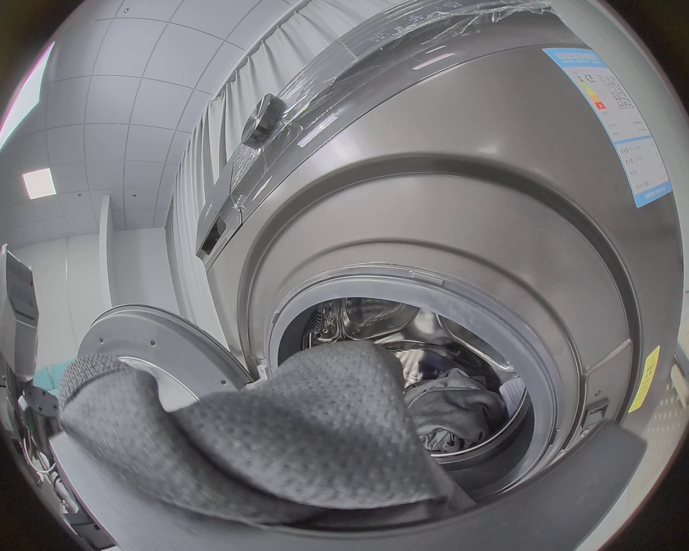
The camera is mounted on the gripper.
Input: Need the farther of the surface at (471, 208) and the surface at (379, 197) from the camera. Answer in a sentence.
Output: Of the surface at (471, 208) and the surface at (379, 197), the more distant from the viewpoint is the surface at (379, 197).
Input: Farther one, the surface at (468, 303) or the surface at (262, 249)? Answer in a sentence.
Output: As for the surface at (468, 303) and the surface at (262, 249), the farther away is the surface at (262, 249).
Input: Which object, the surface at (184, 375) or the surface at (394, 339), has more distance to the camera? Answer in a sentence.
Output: Of the surface at (184, 375) and the surface at (394, 339), the more distant from the viewpoint is the surface at (394, 339).
